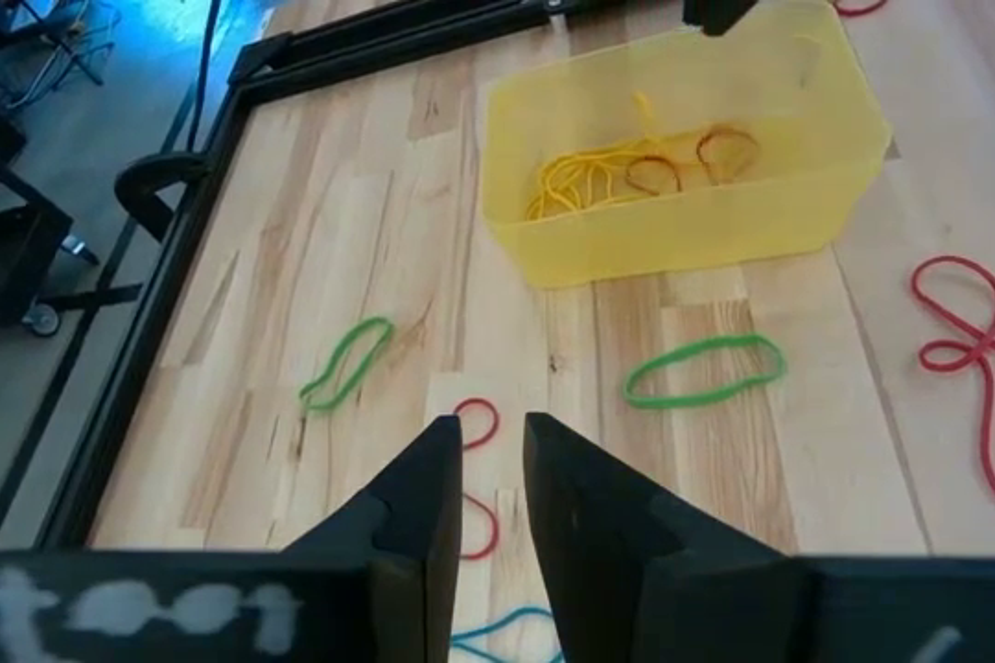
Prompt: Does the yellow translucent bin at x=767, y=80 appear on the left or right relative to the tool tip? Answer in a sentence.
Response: From the hand's current position, the yellow translucent bin at x=767, y=80 is to the right.

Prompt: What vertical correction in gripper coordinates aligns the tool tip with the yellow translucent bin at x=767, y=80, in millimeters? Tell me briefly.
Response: Move the gripper 79 millimeters up.

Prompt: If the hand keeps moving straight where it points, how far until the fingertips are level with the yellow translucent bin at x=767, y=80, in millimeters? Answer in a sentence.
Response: Moving straight along its axis, the tool tip reaches the level of the yellow translucent bin at x=767, y=80 after 280 millimeters.

